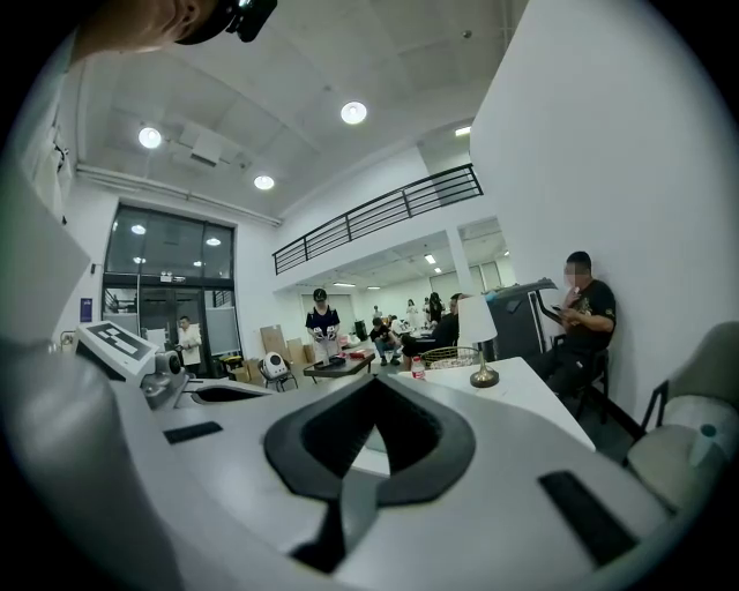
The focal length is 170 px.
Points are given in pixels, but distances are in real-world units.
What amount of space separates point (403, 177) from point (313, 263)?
3.119 m

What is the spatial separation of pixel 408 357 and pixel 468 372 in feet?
5.722

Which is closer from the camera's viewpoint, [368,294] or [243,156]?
[243,156]

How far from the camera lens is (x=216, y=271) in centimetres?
396.1

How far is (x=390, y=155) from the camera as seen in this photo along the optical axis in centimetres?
379.2

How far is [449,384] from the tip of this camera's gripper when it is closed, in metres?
0.801

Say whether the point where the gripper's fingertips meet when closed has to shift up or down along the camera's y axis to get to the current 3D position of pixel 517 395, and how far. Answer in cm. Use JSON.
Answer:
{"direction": "down", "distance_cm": 31.8}

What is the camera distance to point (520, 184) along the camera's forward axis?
1465 millimetres

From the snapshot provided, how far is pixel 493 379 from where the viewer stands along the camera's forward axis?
60.3cm

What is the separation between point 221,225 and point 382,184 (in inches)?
196.53

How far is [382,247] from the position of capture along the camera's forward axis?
142.40 inches

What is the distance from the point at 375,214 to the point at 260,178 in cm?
319.4

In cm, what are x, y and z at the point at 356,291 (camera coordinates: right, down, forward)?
(-76.8, -2.2, 751.6)

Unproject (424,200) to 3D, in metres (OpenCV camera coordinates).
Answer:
(1.061, -1.937, 3.367)

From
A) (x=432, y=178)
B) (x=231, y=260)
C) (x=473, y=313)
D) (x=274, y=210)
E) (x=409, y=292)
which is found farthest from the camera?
(x=409, y=292)

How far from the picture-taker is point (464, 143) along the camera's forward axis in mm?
4047

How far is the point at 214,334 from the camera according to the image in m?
3.590

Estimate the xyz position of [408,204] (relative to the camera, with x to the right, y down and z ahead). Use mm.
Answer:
(735, -1875, 3496)

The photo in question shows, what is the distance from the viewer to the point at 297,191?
4773 millimetres

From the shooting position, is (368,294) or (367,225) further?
(368,294)

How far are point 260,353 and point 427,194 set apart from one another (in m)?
5.912

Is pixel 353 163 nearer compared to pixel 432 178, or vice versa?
pixel 432 178

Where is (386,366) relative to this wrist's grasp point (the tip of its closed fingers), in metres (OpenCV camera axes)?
(0.252, 1.439, 3.222)

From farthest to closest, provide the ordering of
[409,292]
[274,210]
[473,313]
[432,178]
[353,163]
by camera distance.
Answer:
[409,292], [274,210], [353,163], [432,178], [473,313]

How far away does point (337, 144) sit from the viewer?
4064 millimetres

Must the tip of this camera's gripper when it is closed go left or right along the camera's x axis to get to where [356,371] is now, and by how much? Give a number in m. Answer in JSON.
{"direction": "left", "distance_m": 0.165}

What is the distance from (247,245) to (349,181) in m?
3.615
